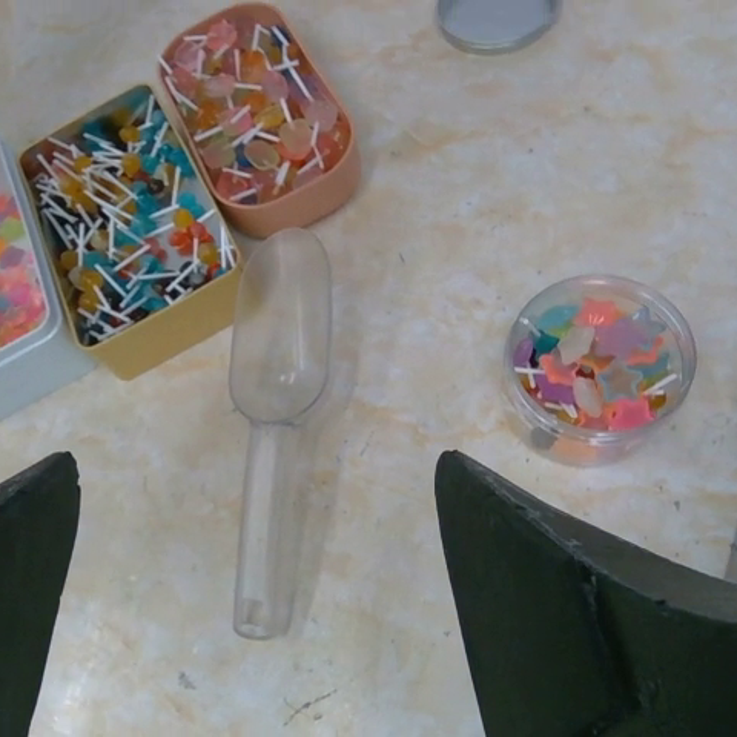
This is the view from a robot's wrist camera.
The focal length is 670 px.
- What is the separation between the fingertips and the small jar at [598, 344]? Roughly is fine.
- 245 millimeters
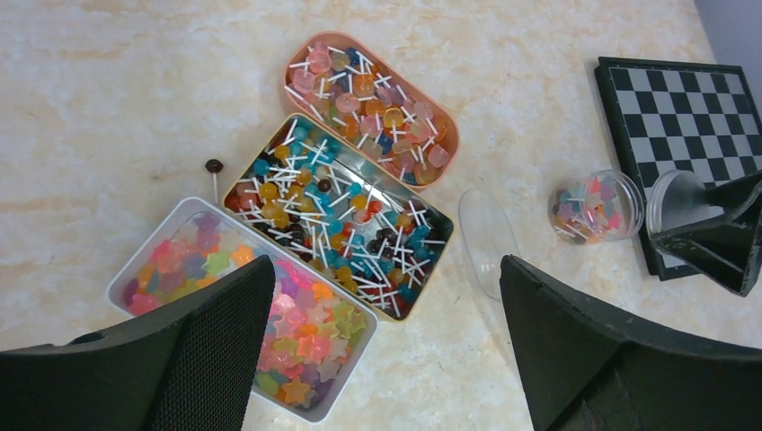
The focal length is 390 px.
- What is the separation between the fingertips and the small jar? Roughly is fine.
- 383 millimeters
